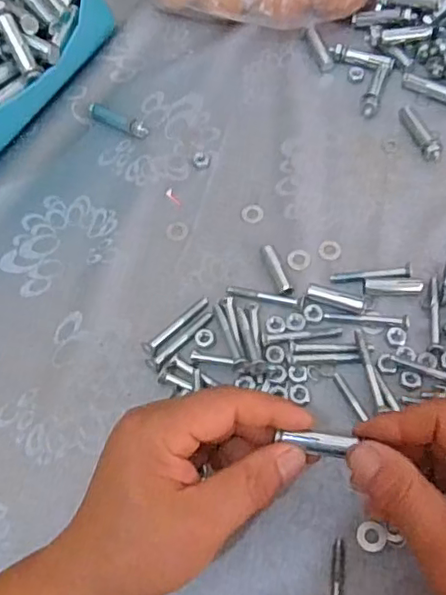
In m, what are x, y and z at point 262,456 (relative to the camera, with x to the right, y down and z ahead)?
(0.019, 0.077, 0.286)

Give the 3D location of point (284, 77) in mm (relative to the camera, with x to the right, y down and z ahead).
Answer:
(53, -188, 508)

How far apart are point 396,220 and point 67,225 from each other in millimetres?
247

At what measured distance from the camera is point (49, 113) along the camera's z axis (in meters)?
0.50

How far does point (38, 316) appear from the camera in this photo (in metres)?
0.42

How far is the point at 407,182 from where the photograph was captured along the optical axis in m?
0.45

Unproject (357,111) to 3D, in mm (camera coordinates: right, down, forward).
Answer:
(110, -151, 480)

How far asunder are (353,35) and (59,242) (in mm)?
303

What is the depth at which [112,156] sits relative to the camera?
48.3 cm

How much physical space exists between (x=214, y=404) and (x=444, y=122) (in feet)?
1.06

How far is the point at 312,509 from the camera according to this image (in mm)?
347

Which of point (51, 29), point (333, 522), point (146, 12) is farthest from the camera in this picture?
point (146, 12)

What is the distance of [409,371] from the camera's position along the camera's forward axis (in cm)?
37.7

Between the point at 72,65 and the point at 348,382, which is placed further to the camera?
the point at 72,65

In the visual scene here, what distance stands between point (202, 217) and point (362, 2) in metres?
0.24

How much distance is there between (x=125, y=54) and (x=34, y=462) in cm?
35.5

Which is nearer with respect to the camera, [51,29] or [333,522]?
[333,522]

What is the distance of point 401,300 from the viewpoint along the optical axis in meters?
0.40

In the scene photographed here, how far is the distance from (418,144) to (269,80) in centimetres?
13.9

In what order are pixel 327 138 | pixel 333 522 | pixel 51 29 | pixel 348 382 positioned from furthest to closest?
pixel 327 138 → pixel 51 29 → pixel 348 382 → pixel 333 522

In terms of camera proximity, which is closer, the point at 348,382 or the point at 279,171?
the point at 348,382

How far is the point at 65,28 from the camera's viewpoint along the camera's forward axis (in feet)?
1.44

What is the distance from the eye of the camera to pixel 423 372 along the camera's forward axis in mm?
373
